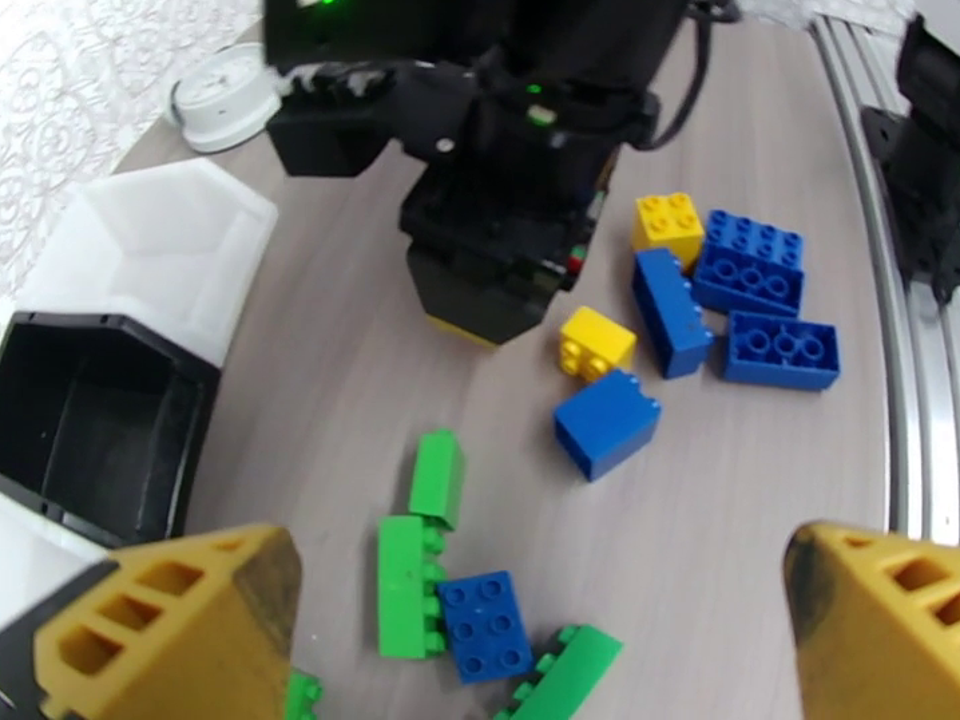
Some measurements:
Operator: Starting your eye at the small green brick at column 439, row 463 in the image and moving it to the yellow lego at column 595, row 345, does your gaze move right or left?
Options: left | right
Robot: right
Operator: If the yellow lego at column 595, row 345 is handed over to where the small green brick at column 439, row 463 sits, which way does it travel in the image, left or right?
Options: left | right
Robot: left
